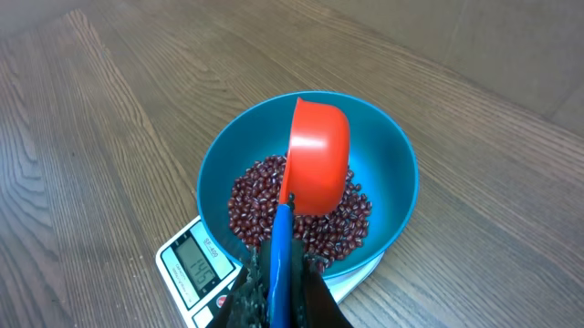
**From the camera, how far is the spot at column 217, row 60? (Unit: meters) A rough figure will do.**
~0.50 meters.

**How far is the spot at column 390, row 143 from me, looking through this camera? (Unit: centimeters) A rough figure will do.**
~25 centimeters.

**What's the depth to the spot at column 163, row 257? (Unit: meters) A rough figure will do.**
~0.30 meters.

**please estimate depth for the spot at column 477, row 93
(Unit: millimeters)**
~381 millimeters.

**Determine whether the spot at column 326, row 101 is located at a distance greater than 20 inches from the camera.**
No.

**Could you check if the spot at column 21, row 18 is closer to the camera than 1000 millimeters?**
Yes.

